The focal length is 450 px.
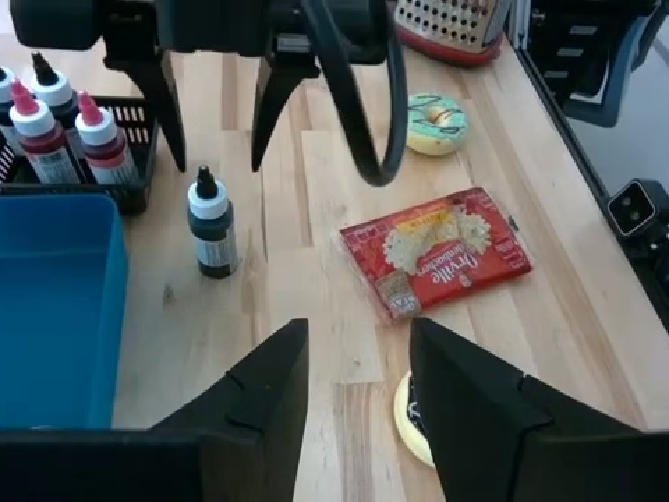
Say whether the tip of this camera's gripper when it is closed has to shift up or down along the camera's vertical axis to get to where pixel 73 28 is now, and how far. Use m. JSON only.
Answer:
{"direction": "up", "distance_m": 0.126}

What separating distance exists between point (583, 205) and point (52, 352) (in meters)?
0.524

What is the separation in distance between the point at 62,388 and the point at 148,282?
0.102 m

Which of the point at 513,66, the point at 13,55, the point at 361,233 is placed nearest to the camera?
the point at 361,233

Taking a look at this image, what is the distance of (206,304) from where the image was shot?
0.375 metres

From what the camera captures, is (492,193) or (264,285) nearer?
(264,285)

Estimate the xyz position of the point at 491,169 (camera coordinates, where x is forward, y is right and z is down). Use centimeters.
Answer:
(50.7, 17.4, -9.1)

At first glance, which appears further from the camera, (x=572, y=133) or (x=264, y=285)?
(x=572, y=133)

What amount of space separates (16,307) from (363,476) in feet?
0.984

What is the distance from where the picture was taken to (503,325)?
40.0cm

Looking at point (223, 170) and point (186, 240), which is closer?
point (186, 240)

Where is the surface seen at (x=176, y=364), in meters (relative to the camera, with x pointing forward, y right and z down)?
(0.344, -0.123, 0.088)

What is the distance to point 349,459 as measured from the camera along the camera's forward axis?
0.324 metres

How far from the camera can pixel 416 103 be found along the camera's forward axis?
51.0 centimetres

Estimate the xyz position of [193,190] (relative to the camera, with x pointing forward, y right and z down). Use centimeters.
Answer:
(31.8, -10.1, -4.3)

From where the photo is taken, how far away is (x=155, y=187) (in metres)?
0.434

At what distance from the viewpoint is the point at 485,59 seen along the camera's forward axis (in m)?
0.601

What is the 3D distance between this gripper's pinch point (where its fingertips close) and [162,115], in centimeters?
20.7

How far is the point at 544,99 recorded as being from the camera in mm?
590

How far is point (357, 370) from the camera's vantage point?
1.185 ft

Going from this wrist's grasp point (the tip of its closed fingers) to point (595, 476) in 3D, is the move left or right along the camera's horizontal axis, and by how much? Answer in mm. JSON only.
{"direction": "right", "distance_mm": 20}

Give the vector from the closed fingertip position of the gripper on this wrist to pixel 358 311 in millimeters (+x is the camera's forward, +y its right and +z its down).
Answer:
(280, 14, 32)

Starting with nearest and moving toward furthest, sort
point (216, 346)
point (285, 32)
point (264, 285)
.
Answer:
point (285, 32), point (216, 346), point (264, 285)

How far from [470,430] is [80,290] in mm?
373

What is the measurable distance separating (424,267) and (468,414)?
0.334 meters

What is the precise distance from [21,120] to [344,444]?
0.341m

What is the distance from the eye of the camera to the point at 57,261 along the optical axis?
0.377 m
